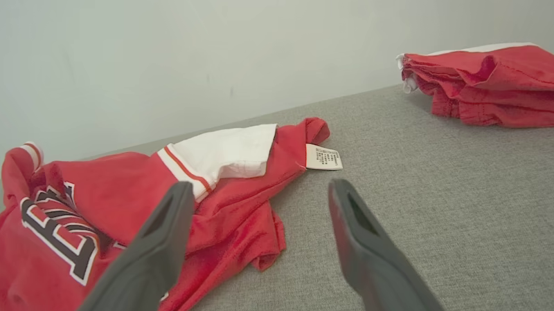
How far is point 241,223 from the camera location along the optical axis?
0.22m

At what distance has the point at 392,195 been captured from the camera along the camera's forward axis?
248 mm

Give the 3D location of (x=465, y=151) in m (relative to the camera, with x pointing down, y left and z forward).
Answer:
(-0.003, -0.154, 0.274)

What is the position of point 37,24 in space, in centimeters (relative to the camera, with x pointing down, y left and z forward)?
(-22.9, 41.7, 59.0)

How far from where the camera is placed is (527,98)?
26.7 centimetres

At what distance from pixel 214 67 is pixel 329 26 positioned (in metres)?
0.21

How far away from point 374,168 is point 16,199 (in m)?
0.27

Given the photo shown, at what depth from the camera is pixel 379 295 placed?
0.226 ft

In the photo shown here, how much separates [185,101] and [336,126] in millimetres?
368

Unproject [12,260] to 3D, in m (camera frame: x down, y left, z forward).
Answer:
(0.070, 0.176, 0.214)

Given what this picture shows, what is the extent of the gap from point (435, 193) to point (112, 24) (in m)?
0.58

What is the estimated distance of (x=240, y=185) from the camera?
0.24 meters

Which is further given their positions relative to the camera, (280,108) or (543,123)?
(280,108)

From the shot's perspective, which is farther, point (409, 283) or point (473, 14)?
point (473, 14)

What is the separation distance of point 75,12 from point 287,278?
1.978ft

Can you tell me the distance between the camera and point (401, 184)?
25.5cm

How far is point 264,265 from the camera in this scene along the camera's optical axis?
0.707ft

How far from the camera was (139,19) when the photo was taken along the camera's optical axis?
1.910ft

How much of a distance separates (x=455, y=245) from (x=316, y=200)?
0.331 feet

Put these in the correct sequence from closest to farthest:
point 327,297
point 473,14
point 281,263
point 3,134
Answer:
point 327,297 → point 281,263 → point 473,14 → point 3,134

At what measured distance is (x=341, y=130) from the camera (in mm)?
355

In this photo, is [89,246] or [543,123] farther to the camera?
[543,123]

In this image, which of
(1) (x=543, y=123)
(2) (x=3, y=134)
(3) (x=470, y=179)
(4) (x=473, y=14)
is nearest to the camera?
(3) (x=470, y=179)
